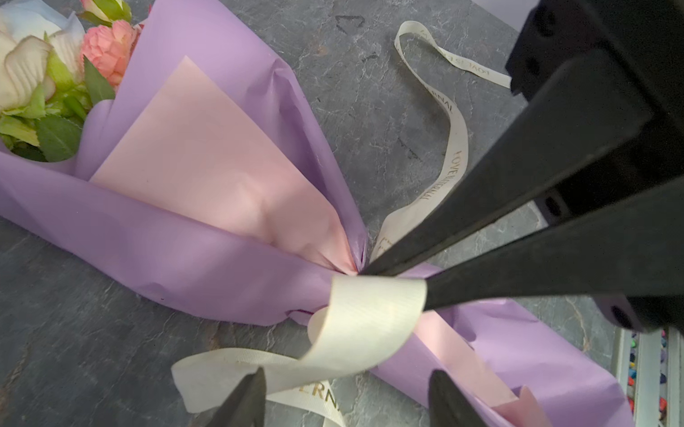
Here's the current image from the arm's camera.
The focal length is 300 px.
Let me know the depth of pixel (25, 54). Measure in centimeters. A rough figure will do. 19
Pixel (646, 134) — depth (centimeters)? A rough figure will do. 7
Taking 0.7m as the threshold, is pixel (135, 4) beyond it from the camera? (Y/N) N.
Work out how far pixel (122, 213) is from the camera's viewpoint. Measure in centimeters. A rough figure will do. 16
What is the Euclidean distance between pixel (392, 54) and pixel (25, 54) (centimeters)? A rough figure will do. 34
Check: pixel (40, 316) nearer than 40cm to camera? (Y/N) Y.
